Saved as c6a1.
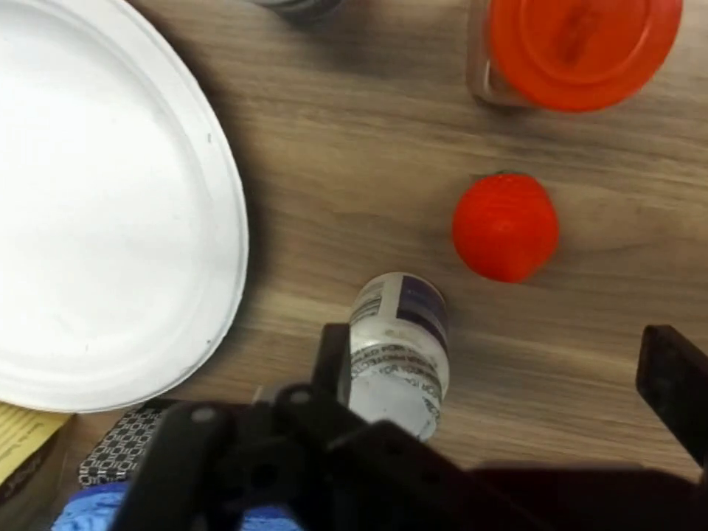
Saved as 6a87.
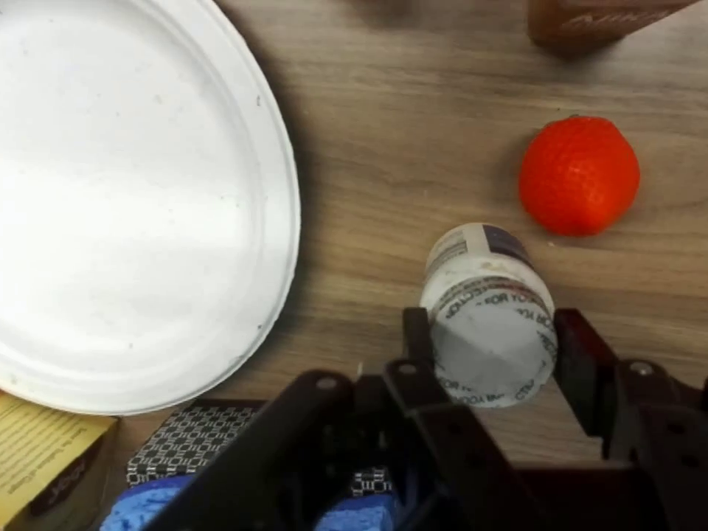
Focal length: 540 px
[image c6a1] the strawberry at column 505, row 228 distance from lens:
0.20 metres
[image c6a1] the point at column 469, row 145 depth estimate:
0.24 metres
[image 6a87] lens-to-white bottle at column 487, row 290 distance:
0.16 metres
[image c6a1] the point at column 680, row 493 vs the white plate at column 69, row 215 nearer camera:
the point at column 680, row 493
